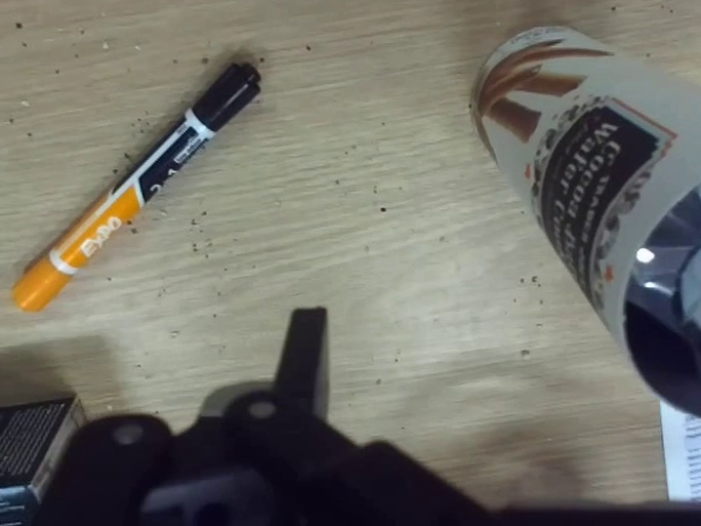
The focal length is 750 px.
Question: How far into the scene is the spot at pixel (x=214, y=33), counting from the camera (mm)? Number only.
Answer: 319

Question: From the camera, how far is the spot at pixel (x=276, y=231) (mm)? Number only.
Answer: 357

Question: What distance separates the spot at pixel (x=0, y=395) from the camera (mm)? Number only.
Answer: 396

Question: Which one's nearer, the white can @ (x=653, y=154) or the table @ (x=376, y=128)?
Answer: white can

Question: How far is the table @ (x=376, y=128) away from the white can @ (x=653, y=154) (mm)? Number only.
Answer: 183

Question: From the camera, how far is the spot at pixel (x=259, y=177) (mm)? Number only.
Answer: 346

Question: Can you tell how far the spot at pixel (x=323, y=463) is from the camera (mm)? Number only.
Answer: 97

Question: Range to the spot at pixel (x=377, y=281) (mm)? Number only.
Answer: 369

